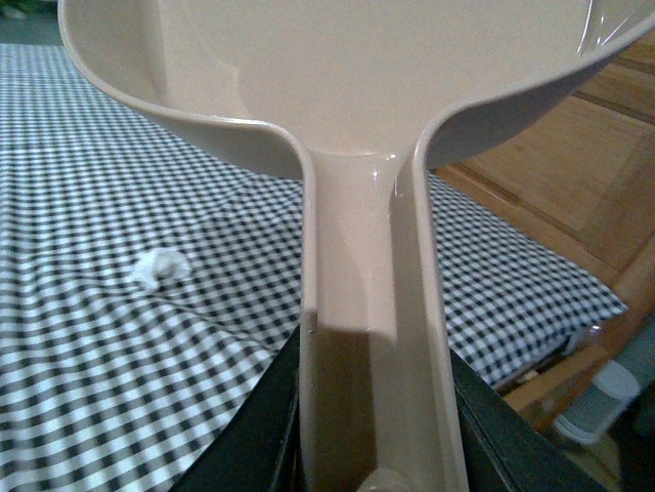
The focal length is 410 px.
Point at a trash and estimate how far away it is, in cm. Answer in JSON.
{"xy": [160, 265], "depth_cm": 48.6}
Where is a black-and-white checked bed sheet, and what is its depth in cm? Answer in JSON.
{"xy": [92, 185], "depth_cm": 62.2}
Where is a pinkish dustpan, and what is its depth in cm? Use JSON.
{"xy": [369, 92], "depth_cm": 17.6}
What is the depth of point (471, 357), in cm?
51.0
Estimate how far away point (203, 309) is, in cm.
44.6
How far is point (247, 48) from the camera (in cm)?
19.1
